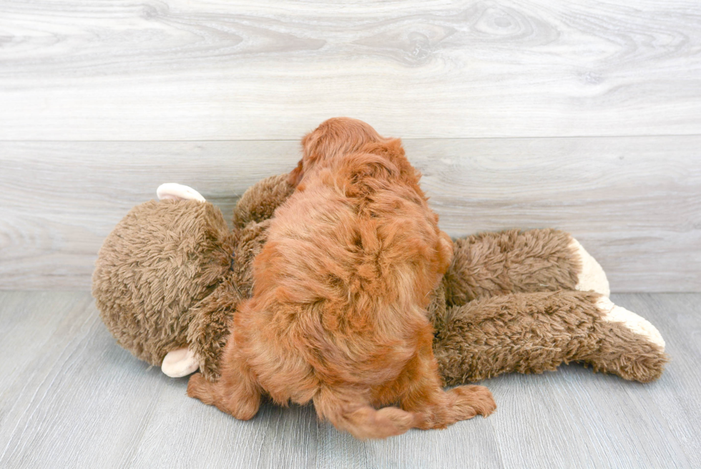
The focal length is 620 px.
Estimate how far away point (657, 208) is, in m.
0.753
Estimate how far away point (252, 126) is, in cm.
71.4
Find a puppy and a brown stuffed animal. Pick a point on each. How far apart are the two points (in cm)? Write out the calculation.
Puppy: at (346, 296), depth ~ 52.8 cm
Brown stuffed animal: at (470, 308), depth ~ 68.0 cm
Gap in the image plane ~ 13.7 cm
Depth gap = 68.0 - 52.8 = 15.2 cm
Distance = sqrt(gap in the image plane**2 + depth gap**2) = sqrt(13.7**2 + 15.2**2) = 20.5 cm
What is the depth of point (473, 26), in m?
0.673
